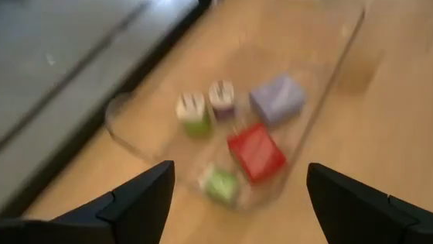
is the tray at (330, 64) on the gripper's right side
yep
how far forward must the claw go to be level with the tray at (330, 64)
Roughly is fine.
About 27 centimetres along the axis.
